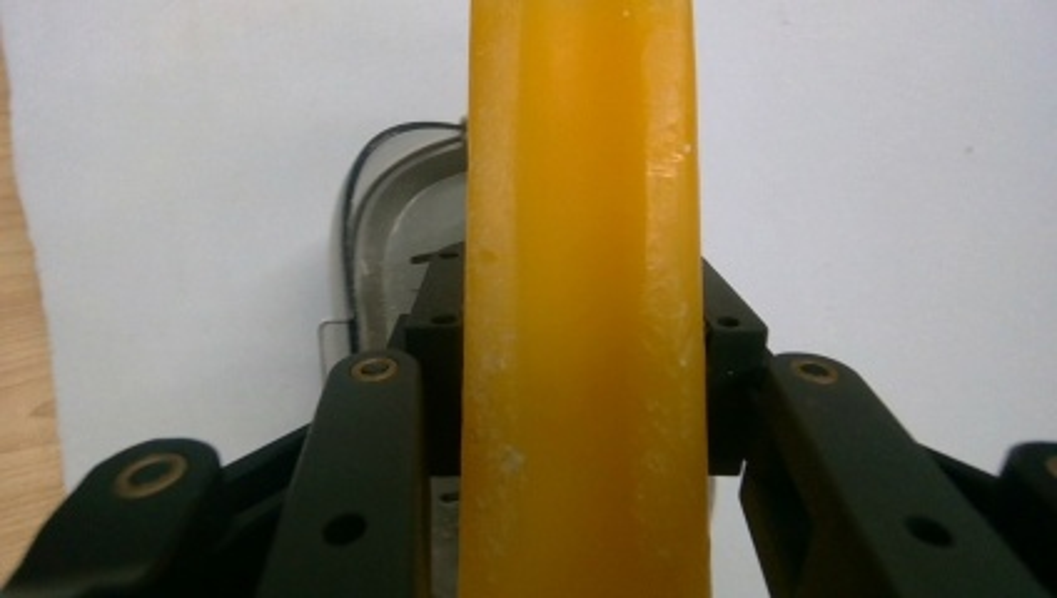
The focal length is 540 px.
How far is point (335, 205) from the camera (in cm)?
17.8
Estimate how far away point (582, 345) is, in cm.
7.2
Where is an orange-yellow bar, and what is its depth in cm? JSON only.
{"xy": [584, 482], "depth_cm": 7.1}
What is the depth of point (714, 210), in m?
0.206
